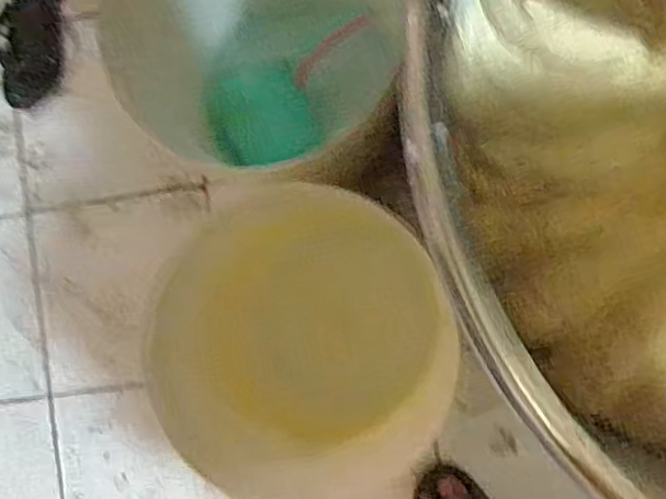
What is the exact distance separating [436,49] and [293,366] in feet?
2.08

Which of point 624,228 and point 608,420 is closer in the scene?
point 624,228

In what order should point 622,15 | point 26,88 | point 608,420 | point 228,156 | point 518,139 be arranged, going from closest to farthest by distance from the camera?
point 622,15 < point 518,139 < point 608,420 < point 228,156 < point 26,88

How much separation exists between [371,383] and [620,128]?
0.68 m

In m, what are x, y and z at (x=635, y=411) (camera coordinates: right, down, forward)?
(0.217, 0.116, 0.452)

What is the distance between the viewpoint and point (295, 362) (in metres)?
0.96

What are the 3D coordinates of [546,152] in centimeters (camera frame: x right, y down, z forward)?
(14.0, -6.3, 41.4)

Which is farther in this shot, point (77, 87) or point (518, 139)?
point (77, 87)

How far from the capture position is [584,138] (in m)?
0.40

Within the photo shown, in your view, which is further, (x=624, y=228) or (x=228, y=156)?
(x=228, y=156)

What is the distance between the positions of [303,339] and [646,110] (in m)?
0.67

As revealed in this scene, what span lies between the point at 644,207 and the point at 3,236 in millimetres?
903

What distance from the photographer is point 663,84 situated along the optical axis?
1.227 ft

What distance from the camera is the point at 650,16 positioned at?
0.37 m

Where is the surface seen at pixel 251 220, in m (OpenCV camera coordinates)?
(-0.116, -0.041, 0.912)

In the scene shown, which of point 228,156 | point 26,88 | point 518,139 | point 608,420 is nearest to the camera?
point 518,139

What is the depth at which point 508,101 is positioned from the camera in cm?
40.4

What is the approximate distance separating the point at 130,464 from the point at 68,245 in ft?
1.16

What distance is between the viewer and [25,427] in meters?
0.98

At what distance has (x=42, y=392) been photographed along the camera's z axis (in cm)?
97.7

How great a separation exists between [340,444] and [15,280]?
1.848ft

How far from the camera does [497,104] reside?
406 mm

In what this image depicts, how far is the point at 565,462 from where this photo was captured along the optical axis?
263 millimetres
